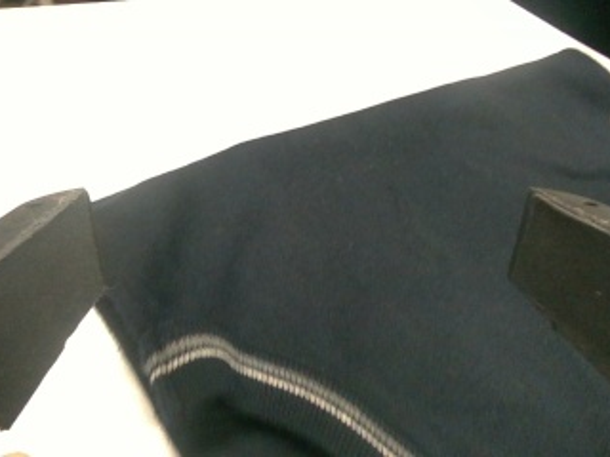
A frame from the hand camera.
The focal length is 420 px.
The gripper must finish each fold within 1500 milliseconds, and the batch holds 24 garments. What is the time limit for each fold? Each fold must be finished within 1500 milliseconds.
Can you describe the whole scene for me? A dark piece of fabric with a line of pale double stitching lies across a bright white surface. Two dark gripper fingers reach in from the left and right edges of the view.
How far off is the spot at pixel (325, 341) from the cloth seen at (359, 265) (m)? 0.052 m
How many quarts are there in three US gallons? There are 12 quarts in three US gallons.
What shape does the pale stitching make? The pale stitching makes a curved line.
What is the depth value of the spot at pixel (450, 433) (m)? 0.180 m
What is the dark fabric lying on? A white surface
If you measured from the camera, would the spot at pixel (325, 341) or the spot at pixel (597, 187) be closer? The spot at pixel (325, 341)
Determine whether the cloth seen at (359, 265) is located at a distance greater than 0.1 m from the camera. Yes
